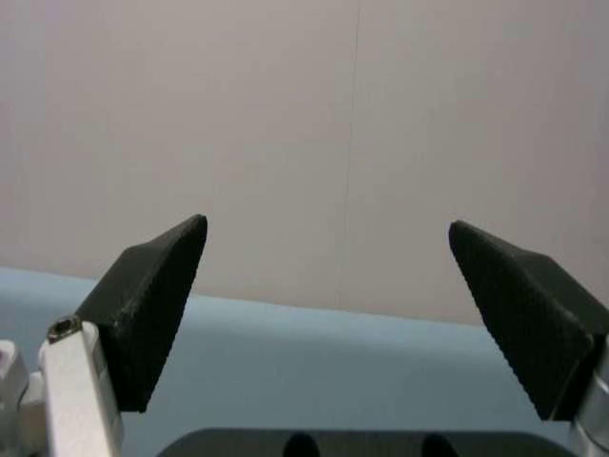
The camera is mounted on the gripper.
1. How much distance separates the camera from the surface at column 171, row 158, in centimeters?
52.7 centimeters.
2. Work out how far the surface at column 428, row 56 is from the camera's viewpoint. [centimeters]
52.8 centimeters.
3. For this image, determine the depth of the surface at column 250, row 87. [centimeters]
51.0 centimeters.
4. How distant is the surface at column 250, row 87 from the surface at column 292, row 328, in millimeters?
375 millimeters.
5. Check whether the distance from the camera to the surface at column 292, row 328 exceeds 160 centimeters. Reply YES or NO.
NO.
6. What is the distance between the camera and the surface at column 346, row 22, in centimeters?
55.0 centimeters.
